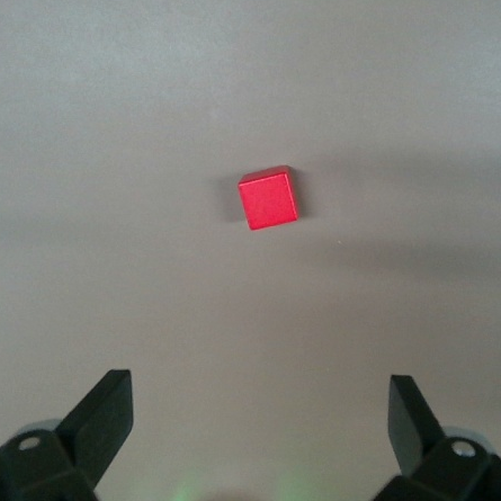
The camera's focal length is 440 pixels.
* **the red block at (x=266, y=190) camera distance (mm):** 423
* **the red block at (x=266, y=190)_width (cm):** 4.9
